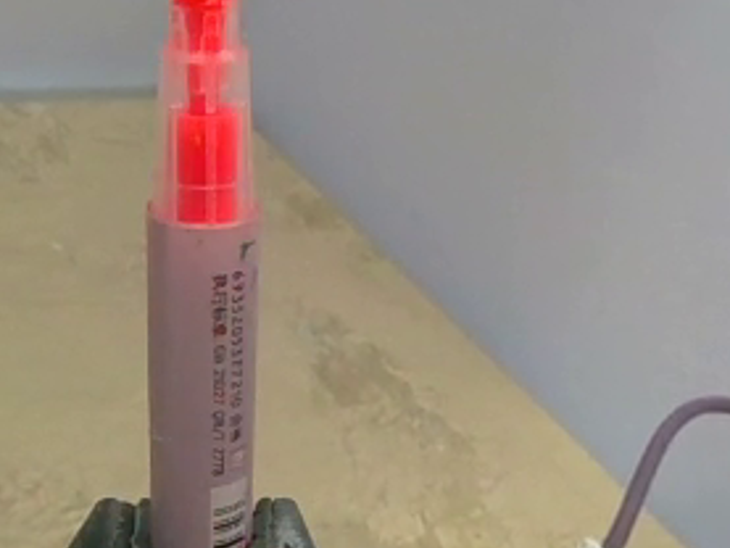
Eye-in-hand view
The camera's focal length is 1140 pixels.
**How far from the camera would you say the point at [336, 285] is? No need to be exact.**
Roughly 0.82 metres.

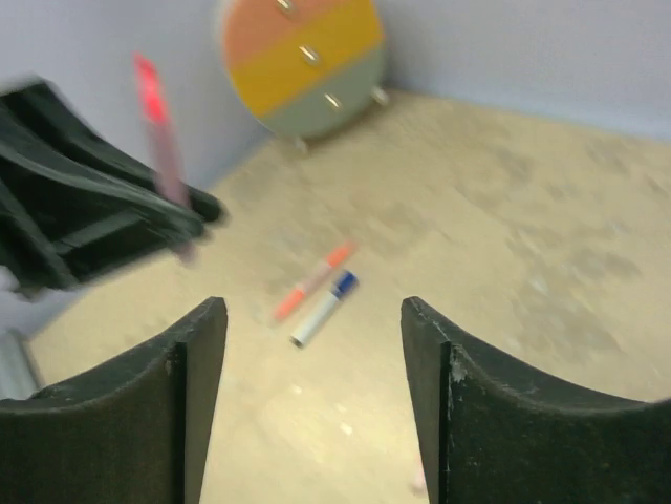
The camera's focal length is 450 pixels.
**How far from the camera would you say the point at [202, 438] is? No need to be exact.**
Roughly 0.12 metres.

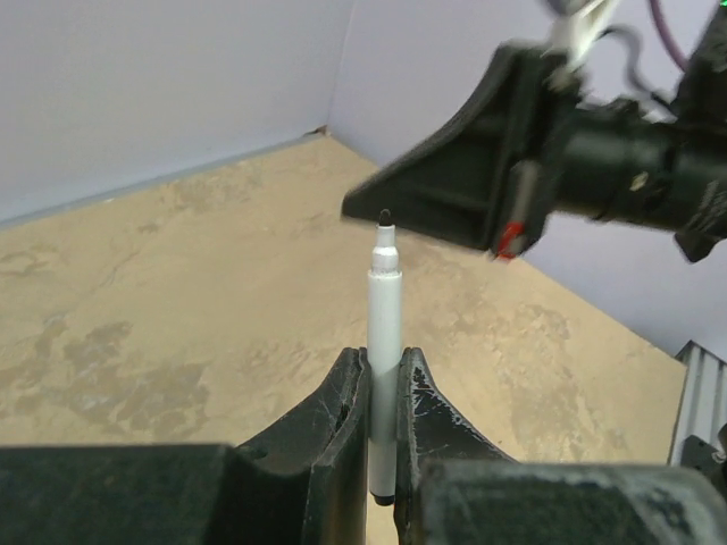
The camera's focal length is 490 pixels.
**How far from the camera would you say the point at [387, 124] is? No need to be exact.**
Roughly 0.86 metres.

